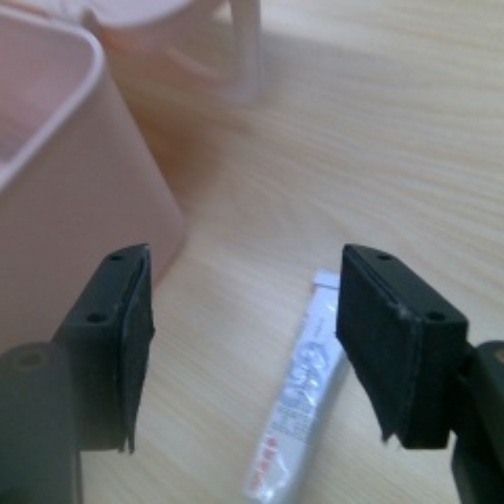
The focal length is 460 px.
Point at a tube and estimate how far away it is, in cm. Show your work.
Position in the image: (301, 404)
Opposite edges: (284, 383), (334, 400)
Apparent span = √((334 − 284)² + (400 − 383)²) = 53 px
Actual span ≈ 2.3 cm
Depth = focal length × actual span ÷ apparent span = 460 × 2.3 ÷ 53 = 20.0 cm
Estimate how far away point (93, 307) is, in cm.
7.7
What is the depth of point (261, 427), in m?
0.21
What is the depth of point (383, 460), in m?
0.19
